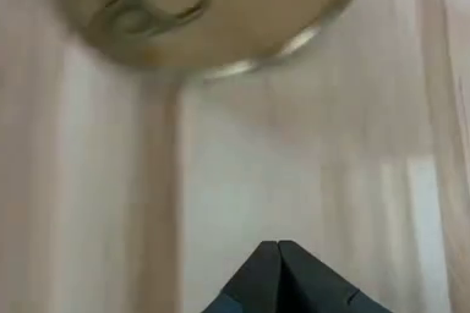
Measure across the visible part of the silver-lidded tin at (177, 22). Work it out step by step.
Physical size: about 9.9 cm
Endpoints: (69, 22), (326, 22)
Size in pixels = 326 - 69 = 257 px
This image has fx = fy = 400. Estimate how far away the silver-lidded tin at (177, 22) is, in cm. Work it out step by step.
Depth = focal length * physical size / size in pixels = 400 * 9.9 / 257 = 15.4 cm
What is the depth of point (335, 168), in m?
0.139
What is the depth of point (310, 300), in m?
0.071
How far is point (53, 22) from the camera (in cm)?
15.3
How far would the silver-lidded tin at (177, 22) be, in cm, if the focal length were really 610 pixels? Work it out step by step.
Depth = focal length * physical size / size in pixels = 610 * 9.9 / 257 = 23.5 cm
